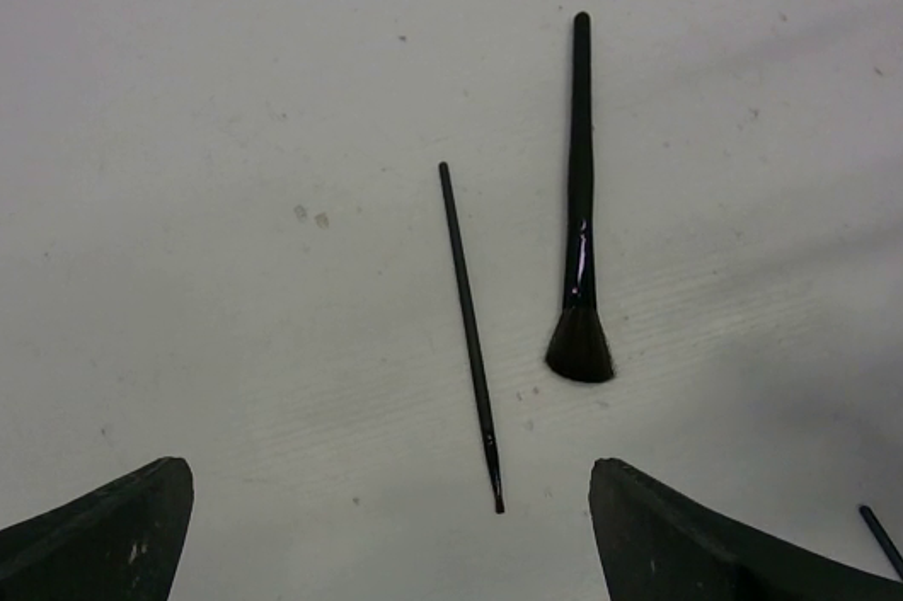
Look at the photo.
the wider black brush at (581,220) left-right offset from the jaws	Right 8.2 centimetres
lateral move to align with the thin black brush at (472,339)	Right 3.3 centimetres
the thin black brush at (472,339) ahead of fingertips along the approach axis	12.9 centimetres
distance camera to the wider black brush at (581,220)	29.9 centimetres
